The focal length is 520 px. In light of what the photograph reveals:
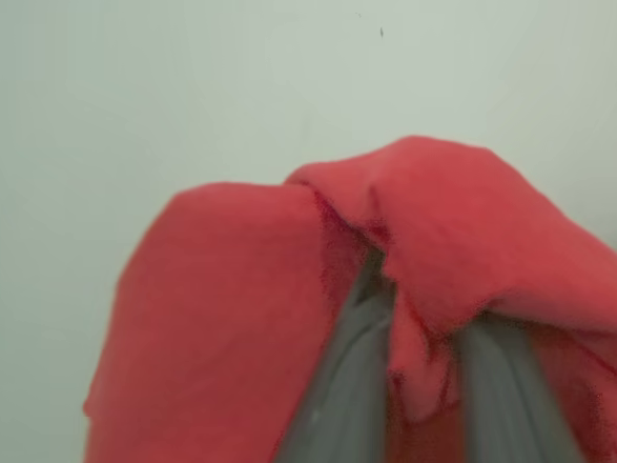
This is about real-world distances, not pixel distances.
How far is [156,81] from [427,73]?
294 millimetres

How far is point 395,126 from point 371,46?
0.10m

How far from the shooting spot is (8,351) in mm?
589

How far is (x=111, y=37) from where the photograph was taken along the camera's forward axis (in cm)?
50.4

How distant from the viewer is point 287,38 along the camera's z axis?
53.9 cm

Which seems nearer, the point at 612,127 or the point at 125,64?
the point at 125,64

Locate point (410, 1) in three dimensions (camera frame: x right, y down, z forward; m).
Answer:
(0.113, -0.258, 0.552)

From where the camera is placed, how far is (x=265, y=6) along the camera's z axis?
0.52 m

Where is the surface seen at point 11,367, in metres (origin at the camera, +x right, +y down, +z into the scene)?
(-0.302, 0.140, 0.596)

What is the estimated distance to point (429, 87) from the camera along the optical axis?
59.5cm

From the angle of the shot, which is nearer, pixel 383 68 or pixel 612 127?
pixel 383 68

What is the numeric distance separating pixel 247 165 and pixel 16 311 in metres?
0.27

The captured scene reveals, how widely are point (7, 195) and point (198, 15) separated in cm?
24.4

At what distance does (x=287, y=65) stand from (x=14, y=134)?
25.8 cm

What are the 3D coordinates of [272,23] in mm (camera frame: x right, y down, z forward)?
(-35, -212, 530)

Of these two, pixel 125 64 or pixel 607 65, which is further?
pixel 607 65

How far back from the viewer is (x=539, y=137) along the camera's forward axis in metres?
0.66

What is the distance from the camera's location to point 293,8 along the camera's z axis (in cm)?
52.9

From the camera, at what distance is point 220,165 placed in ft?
1.87

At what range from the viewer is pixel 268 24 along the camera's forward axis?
52.9cm

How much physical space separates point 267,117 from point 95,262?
0.23 meters
